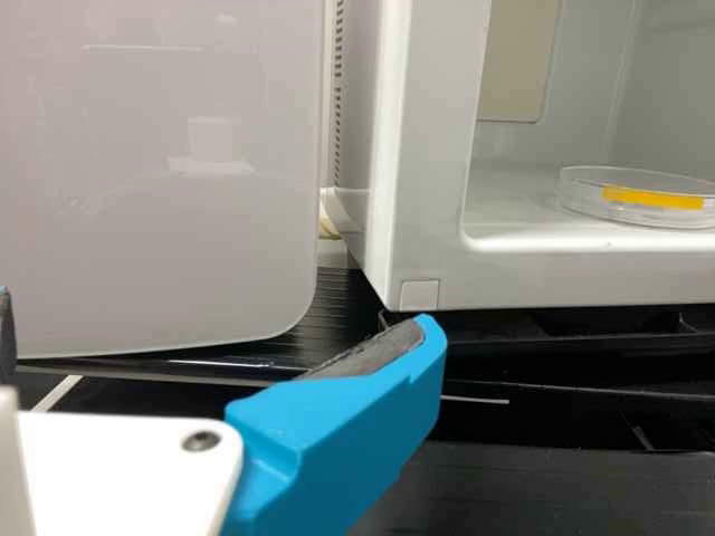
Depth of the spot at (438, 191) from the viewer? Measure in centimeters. 22.0
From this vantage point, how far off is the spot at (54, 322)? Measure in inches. 9.9
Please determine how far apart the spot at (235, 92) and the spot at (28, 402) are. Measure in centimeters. 18.5
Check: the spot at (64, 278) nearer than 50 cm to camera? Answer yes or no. Yes.
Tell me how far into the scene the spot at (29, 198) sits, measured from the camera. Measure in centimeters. 22.8
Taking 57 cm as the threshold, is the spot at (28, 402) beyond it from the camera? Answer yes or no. No.
